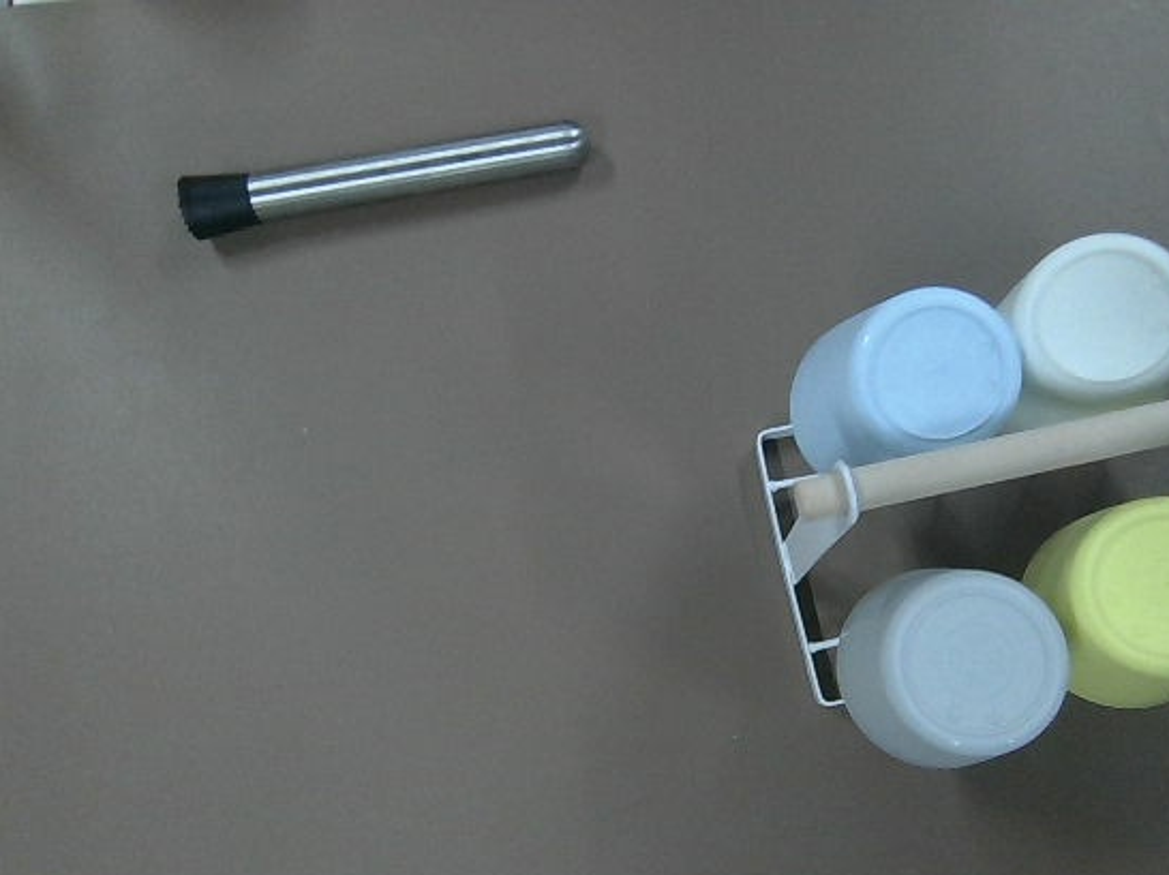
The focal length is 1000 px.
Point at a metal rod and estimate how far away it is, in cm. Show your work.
Location: (377, 174)
Edge pixels: (181, 210), (588, 152)
Size in pixels = sqrt((588 - 181)**2 + (210 - 152)**2) = 411 px
Actual size ~ 20.6 cm
Distance = focal length * actual size / size in pixels = 1000 * 20.6 / 411 = 50.1 cm
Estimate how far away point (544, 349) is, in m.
0.50
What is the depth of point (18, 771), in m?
0.47
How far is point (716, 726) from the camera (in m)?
0.46
